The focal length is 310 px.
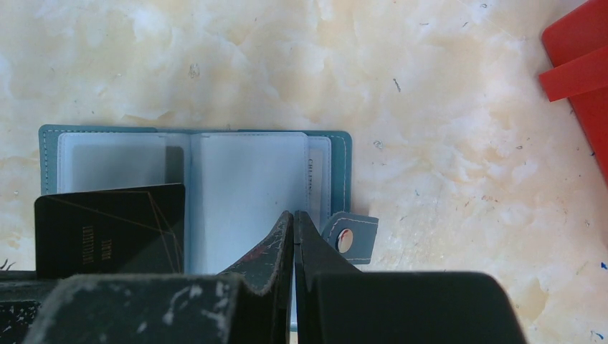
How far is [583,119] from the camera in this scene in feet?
0.47

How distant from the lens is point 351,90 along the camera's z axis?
0.16 m

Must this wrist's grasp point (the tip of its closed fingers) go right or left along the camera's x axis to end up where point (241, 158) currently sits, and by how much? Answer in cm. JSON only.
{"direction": "left", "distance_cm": 2.7}

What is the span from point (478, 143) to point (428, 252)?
0.195 ft

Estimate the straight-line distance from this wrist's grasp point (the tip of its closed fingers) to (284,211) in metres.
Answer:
0.007

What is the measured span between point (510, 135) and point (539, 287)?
0.08 meters

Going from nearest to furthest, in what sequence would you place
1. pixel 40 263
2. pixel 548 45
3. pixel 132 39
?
pixel 40 263
pixel 548 45
pixel 132 39

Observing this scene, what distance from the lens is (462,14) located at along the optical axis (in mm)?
151

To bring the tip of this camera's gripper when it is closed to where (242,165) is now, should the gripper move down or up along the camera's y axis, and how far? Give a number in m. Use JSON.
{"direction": "up", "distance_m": 0.025}

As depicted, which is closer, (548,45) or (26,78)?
(548,45)

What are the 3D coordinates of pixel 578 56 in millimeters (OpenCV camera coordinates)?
(118, -50, 131)

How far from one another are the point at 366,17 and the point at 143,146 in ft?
0.42

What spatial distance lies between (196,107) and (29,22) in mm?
108

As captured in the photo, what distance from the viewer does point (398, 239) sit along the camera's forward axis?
15.7 cm

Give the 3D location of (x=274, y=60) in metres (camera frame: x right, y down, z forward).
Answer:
(-0.016, -0.058, 0.159)

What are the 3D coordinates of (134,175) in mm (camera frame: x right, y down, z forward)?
(-84, 1, 153)

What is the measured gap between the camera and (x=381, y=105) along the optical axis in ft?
0.51

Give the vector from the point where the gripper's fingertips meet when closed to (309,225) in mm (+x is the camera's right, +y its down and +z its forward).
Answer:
(6, 0, -28)

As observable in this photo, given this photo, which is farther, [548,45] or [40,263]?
[548,45]

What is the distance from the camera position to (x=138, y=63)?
0.544ft

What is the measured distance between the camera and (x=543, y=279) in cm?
15.1

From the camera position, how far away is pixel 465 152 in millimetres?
153

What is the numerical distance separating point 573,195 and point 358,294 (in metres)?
0.17

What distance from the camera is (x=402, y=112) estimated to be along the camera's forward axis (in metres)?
0.15

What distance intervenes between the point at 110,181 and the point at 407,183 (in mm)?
147

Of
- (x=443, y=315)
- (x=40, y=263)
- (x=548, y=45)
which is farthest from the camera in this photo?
(x=548, y=45)

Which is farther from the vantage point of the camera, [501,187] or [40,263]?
[501,187]
